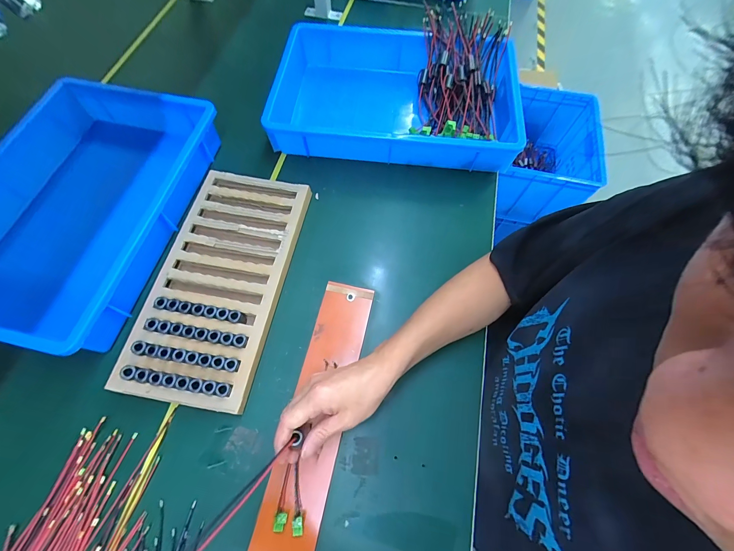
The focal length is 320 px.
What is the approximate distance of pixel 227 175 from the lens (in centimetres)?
53.6

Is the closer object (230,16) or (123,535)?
(123,535)

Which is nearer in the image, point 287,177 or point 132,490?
point 132,490

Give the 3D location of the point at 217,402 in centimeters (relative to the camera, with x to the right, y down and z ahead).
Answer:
(-18.6, 15.8, 39.9)

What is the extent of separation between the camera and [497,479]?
366 mm

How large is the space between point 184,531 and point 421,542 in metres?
0.268

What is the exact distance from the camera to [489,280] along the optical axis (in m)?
0.402

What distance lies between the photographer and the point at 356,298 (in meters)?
0.474

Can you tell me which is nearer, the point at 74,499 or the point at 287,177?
the point at 74,499

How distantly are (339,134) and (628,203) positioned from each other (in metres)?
0.393

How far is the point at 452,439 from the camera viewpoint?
40.6cm

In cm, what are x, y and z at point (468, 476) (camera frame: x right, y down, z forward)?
(12.2, 24.3, 38.9)

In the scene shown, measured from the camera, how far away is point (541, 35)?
71.60 inches

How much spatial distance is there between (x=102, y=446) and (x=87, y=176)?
469 mm

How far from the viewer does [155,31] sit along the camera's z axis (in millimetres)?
759

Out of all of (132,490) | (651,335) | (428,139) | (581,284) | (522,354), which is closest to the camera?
(651,335)

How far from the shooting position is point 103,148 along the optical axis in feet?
1.940

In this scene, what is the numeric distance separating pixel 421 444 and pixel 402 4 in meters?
0.908

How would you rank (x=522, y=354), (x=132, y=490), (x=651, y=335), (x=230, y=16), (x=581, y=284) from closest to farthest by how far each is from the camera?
(x=651, y=335)
(x=581, y=284)
(x=522, y=354)
(x=132, y=490)
(x=230, y=16)

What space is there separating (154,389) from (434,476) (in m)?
0.364

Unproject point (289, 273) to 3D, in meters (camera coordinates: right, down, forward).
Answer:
(-0.116, -0.003, 0.483)

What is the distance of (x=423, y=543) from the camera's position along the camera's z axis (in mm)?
363

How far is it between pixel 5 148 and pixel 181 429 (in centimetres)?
51.7
